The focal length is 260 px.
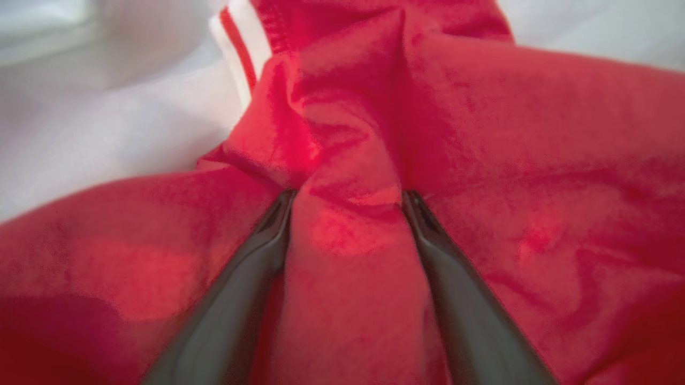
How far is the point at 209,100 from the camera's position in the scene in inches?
3.69
